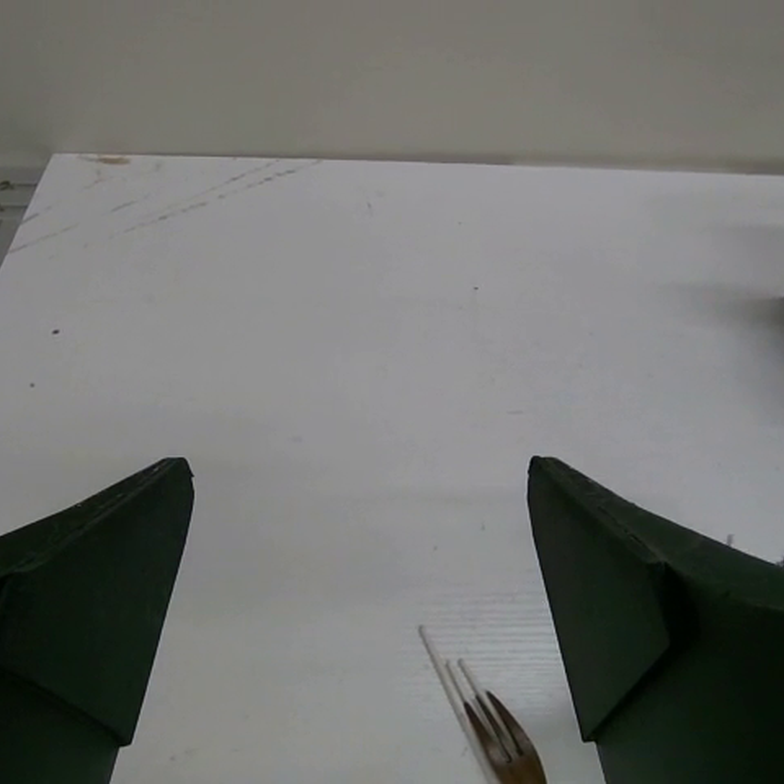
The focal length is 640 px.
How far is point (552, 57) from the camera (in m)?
0.51
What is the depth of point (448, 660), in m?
0.35
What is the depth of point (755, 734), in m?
0.06
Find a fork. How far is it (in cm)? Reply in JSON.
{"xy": [503, 747], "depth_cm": 32.8}
